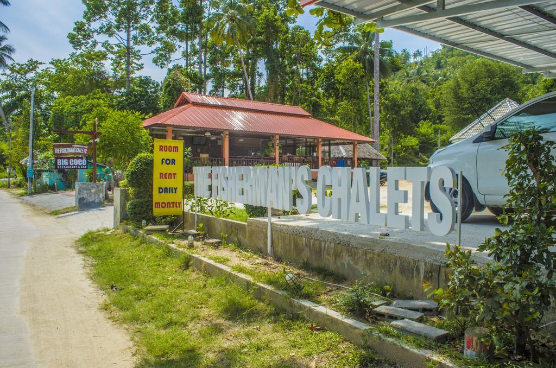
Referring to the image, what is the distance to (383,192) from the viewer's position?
55.4 ft

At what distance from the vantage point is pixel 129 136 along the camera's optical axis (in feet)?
66.8

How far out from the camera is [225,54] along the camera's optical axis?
143 feet

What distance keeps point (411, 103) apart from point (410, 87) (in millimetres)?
2304

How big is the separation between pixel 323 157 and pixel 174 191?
18.9m

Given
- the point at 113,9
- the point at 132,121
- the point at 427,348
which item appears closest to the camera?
the point at 427,348

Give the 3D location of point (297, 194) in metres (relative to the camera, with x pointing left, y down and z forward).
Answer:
(-0.41, 0.21, 8.37)

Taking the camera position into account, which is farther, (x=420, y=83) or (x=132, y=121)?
(x=420, y=83)

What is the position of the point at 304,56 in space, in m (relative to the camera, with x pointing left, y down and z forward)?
(-2.51, -11.95, 38.09)

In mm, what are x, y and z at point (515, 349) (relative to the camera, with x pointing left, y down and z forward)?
(-1663, 1157, 2854)

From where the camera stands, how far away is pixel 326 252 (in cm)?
552

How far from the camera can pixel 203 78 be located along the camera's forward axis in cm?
4294

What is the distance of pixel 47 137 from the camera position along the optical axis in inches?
1638

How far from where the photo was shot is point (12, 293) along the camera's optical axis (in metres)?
6.09

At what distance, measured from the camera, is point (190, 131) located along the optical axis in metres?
23.7

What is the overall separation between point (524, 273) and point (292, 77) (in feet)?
123

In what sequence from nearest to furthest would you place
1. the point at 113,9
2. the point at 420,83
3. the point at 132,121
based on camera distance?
the point at 132,121
the point at 113,9
the point at 420,83

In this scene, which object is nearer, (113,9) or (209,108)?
(209,108)

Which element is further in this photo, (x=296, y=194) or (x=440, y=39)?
(x=296, y=194)

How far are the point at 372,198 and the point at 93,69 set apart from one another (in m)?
52.6

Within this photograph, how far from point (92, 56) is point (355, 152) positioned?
120 feet

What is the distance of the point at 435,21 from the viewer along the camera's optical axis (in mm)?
5992

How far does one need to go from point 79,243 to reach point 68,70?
48.1 m
